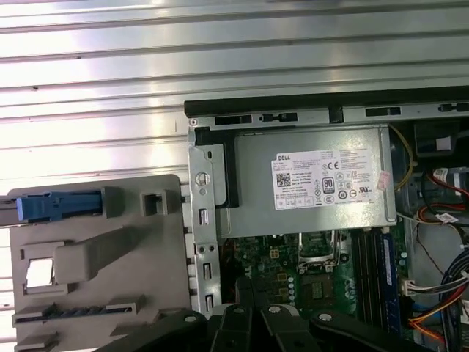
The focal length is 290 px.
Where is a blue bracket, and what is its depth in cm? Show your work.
Location: (51, 205)
Edges: (57, 191), (61, 219)
Apparent size = √((61 - 57)² + (219 - 191)²) = 28 px
True size ≈ 2.4 cm
Depth = focal length × true size / apparent size = 290 × 2.4 / 28 = 24.9 cm
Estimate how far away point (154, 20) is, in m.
0.386
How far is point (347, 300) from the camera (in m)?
0.358
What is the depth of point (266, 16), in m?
0.389
